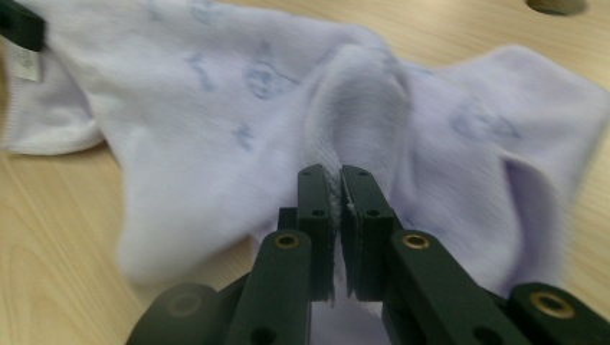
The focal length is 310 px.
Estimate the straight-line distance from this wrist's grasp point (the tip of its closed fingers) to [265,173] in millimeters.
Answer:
53

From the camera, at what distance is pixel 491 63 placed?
238 millimetres

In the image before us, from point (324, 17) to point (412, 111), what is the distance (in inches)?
7.81

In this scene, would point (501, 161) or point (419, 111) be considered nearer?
point (501, 161)

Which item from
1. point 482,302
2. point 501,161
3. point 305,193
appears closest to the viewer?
point 482,302

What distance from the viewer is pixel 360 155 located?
0.434 ft

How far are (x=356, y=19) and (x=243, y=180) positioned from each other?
0.729 ft

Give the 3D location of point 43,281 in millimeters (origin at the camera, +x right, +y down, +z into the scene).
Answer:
(-141, 59, 168)

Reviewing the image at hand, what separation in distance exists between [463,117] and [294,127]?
82mm

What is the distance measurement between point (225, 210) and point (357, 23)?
232 millimetres

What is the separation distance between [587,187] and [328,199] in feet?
0.556

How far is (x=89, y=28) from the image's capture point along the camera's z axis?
193 mm

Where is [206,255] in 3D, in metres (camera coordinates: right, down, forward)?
(-0.050, 0.042, 0.159)

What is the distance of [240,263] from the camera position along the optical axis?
166mm

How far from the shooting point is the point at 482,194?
125 mm

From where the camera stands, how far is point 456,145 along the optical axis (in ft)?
0.451

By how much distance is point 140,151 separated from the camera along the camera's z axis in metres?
0.185

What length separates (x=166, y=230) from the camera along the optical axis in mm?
158

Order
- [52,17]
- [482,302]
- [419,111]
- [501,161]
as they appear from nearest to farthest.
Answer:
1. [482,302]
2. [501,161]
3. [419,111]
4. [52,17]

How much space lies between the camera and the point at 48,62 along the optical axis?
0.702 feet

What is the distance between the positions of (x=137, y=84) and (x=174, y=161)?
53 mm

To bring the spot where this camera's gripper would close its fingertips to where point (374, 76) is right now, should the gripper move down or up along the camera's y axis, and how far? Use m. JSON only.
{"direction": "up", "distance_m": 0.046}

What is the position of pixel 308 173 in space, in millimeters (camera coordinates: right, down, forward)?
(1, 0, 104)

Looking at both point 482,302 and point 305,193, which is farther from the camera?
point 305,193

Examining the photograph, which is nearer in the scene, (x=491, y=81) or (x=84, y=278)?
(x=84, y=278)

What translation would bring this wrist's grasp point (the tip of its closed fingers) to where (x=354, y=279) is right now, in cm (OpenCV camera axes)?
(0.4, 2.2, -3.1)

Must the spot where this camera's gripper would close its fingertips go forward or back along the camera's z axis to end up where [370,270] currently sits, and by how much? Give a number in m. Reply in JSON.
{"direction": "back", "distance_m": 0.035}
